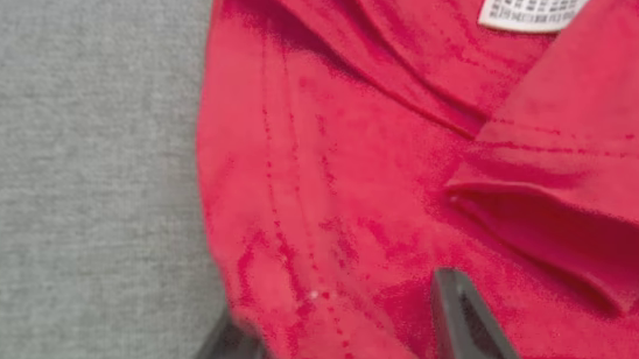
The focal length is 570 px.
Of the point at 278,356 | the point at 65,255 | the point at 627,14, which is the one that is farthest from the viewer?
the point at 627,14

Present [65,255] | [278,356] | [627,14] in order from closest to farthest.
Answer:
[278,356]
[65,255]
[627,14]

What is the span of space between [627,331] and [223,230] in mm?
81

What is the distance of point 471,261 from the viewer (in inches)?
4.43

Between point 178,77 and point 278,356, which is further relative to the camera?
point 178,77

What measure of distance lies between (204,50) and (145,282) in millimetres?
63

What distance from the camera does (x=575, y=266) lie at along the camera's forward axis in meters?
0.107

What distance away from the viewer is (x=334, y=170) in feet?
0.415

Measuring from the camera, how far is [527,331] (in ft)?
0.341

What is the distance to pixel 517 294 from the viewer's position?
0.357 feet

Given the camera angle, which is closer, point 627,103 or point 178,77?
point 627,103

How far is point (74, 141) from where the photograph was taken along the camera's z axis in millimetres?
129

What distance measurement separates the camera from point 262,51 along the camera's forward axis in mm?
146

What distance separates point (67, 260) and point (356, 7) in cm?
9.0

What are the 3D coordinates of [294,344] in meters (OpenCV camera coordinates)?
(-0.004, 0.026, 0.090)

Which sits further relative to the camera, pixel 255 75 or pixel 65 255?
pixel 255 75

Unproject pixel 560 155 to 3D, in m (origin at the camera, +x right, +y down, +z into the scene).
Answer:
(0.045, -0.005, 0.105)

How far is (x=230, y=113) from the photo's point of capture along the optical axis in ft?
0.425

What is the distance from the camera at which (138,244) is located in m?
0.112

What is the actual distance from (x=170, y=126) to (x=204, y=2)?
52 mm

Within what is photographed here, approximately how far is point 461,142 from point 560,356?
56 millimetres

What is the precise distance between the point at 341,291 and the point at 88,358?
1.72 inches

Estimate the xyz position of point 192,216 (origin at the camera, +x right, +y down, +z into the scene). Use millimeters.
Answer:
(-25, 7, 118)
